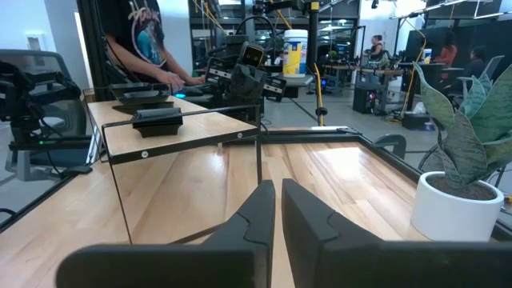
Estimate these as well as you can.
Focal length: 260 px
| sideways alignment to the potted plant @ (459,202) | 25.4 cm to the right |
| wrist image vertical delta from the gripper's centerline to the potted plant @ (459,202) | 12.9 cm down |
